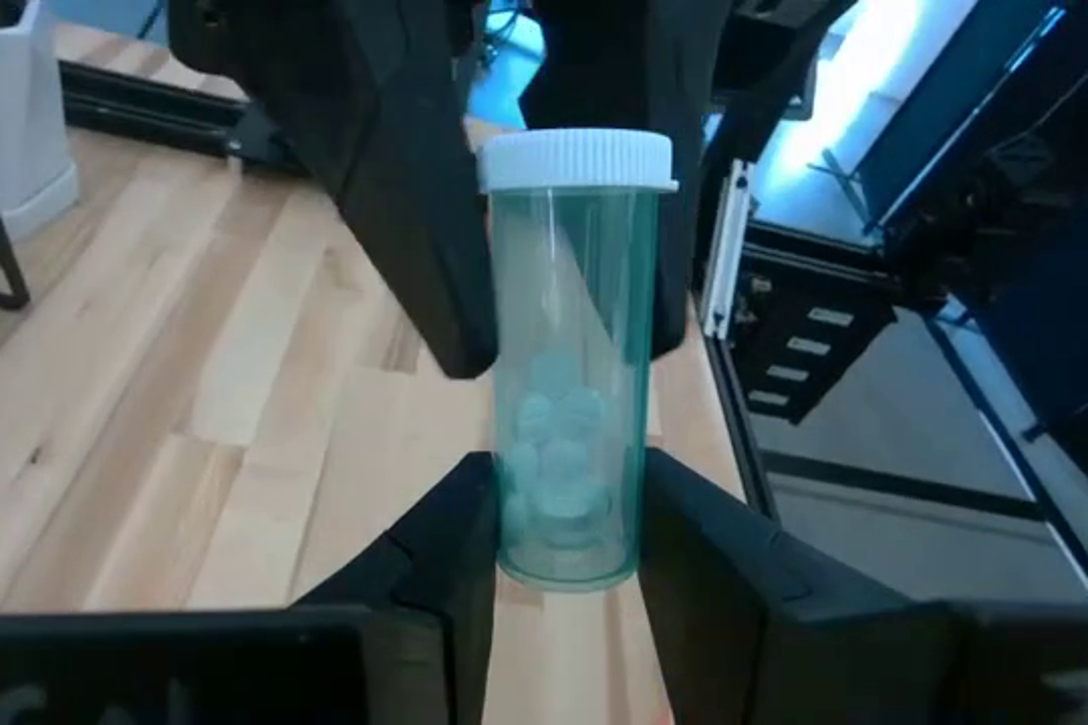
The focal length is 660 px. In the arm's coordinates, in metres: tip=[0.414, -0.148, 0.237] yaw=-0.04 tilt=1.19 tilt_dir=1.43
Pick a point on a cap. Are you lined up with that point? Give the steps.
Cap: pixel (577, 166)
Going straight down, the gripper lands at: (558, 482)
Offset right in the picture ~ -0.013 m (as if seen from straight overhead; perspective puts the point's pixel right of the landing spot)
Offset up in the picture ~ 0.007 m
Picture right, in the arm's axes = (cos(yaw), sin(yaw)) = (cos(-0.04), sin(-0.04)) = (0.999, -0.040)
Picture up, in the arm's axes = (-sin(yaw), cos(yaw)) = (0.040, 0.999)
Move = offset right * picture right + offset up * picture up = -0.013 * (0.999, -0.040) + 0.007 * (0.040, 0.999) = (-0.013, 0.008) m
Goal = tip + move = (0.414, -0.148) + (-0.013, 0.008) = (0.401, -0.140) m
Distance to move = sqrt((-0.013)**2 + 0.008**2) = 0.015 m
Lined up (within 0.02 m)? 0.015 < 0.02, so yes
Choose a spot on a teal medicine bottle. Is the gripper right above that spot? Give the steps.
Teal medicine bottle: pixel (565, 383)
Going straight down, the gripper lands at: (558, 482)
Offset right in the picture ~ -0.007 m
Offset up in the picture ~ -0.004 m
Picture right, in the arm's axes = (cos(yaw), sin(yaw)) = (cos(-0.04), sin(-0.04)) = (0.999, -0.040)
Picture up, in the arm's axes = (-sin(yaw), cos(yaw)) = (0.040, 0.999)
Move = offset right * picture right + offset up * picture up = -0.007 * (0.999, -0.040) + (-0.004) * (0.040, 0.999) = (-0.007, -0.004) m
Goal = tip + move = (0.414, -0.148) + (-0.007, -0.004) = (0.407, -0.152) m
Distance to move = sqrt((-0.007)**2 + (-0.004)**2) = 0.008 m
Lined up (within 0.02 m)? 0.008 < 0.02, so yes
